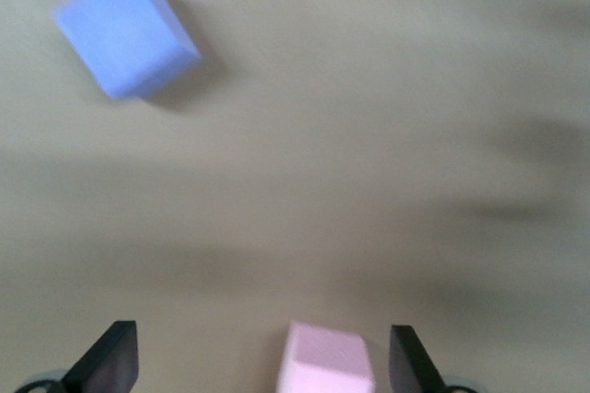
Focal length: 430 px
The light blue cube relative to the end effector axis, up/down, as seen from the wrist camera (centimetres)? Up by 15.1 cm
The pink block relative to the end effector axis, up/down, as seen from the wrist camera (centimetres)? Down by 8.3 cm
Looking down the gripper's axis, how far ahead of the tips is the light blue cube (centimetres)? 11.0 cm
how far do I still have to push forward to be even with the pink block
I need it in centimetres. 12.3 cm
